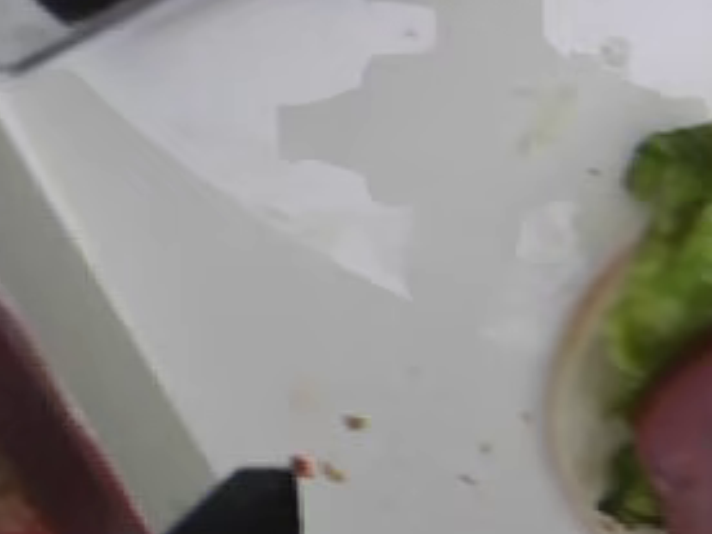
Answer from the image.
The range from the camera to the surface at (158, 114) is 26.0cm.
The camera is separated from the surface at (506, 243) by 25.9cm.
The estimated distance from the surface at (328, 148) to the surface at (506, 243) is 4.1cm.
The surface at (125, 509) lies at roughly 25.7cm from the camera.
